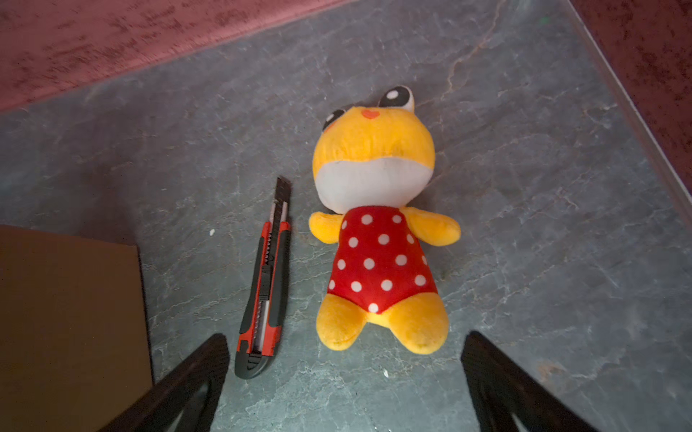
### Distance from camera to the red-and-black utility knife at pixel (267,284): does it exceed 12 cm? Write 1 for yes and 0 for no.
1

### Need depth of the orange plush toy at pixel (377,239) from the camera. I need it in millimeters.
186

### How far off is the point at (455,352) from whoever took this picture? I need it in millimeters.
211

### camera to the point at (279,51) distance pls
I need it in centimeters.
34.8

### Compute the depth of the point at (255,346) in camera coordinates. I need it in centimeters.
23.1

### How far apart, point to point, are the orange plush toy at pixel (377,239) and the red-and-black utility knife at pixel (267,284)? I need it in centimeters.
12.4

